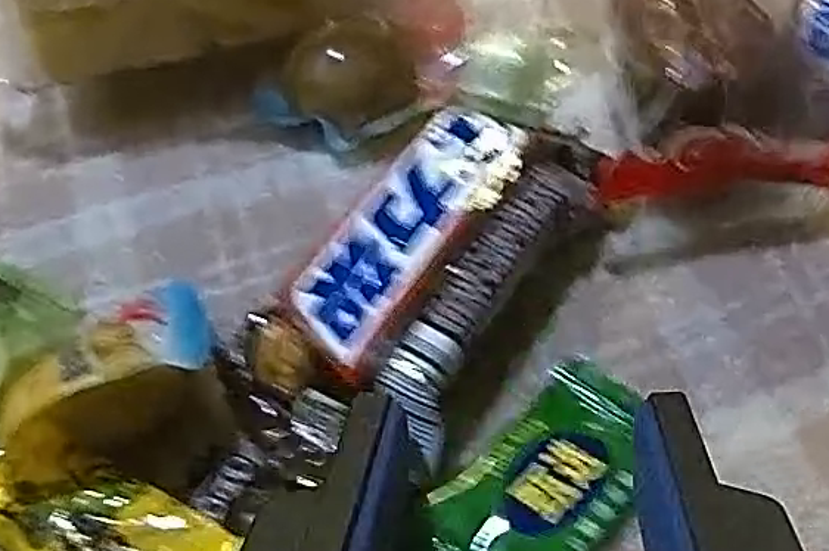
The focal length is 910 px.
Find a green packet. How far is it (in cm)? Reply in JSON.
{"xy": [518, 528], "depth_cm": 12.4}
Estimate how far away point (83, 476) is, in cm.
12.3
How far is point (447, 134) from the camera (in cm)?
15.6
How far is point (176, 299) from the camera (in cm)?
14.0
